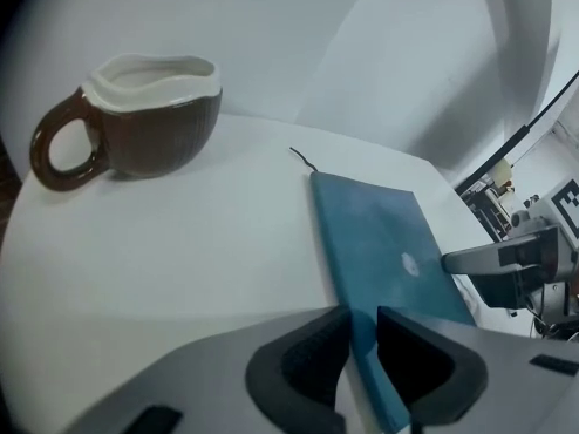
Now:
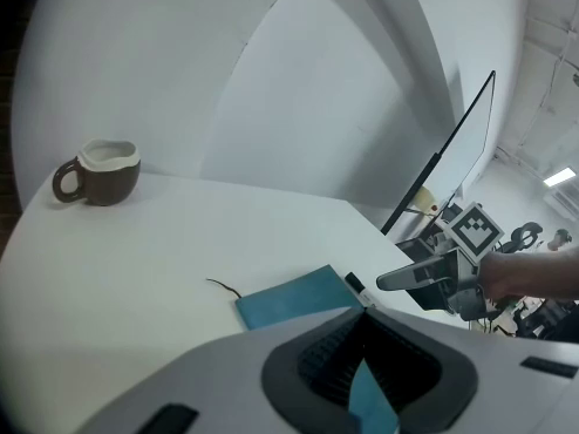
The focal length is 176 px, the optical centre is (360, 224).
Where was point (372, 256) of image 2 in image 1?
[471, 235]
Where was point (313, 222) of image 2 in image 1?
[421, 190]
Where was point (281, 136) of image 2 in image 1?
[371, 76]
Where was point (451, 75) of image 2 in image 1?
[553, 42]
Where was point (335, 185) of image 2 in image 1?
[408, 140]
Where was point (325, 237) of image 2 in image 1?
[437, 211]
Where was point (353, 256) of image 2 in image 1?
[462, 236]
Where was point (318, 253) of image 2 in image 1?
[442, 234]
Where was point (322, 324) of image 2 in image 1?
on the gripper
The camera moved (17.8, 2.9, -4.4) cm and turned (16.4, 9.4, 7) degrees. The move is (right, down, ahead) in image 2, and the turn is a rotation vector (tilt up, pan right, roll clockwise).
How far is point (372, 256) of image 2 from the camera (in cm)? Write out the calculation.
Match in image 1: (471, 235)
Lens distortion: too large to triangulate
Depth ~ 44.1 cm
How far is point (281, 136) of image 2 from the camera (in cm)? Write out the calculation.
Match in image 1: (371, 76)
Lens distortion: too large to triangulate
Depth ~ 52.5 cm
